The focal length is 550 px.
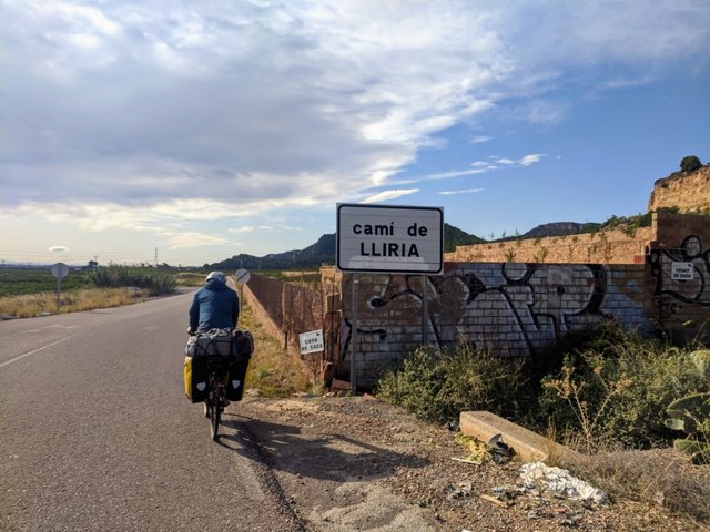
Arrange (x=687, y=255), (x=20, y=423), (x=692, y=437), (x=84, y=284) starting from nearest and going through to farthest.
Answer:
(x=692, y=437) < (x=20, y=423) < (x=687, y=255) < (x=84, y=284)

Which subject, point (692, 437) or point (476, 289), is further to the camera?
point (476, 289)

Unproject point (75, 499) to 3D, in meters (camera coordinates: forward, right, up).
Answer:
(4.24, -2.14, -1.79)

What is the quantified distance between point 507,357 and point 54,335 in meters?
13.5

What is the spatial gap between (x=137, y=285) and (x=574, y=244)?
55.1 metres

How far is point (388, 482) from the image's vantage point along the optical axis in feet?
15.0

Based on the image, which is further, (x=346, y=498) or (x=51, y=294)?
(x=51, y=294)

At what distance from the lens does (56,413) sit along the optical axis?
6.85m

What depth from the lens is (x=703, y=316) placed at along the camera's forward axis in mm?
10578

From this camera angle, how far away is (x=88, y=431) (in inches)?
239

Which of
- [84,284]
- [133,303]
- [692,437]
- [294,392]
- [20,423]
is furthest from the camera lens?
[84,284]

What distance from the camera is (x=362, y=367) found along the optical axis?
8461mm

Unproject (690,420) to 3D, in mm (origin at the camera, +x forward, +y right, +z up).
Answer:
(5461, 3314, -1528)

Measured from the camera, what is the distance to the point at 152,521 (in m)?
3.87

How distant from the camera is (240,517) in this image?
3.94 metres

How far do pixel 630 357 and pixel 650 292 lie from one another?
9.63 ft

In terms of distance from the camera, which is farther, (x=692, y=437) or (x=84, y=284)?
(x=84, y=284)

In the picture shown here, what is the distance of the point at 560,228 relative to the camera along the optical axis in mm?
27312

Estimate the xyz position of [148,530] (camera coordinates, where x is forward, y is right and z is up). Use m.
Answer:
(3.73, -1.40, -1.79)

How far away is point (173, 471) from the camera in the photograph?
15.9ft

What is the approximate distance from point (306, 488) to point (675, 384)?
4490 mm

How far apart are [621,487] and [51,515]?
409cm

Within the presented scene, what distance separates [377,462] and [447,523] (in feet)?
4.48
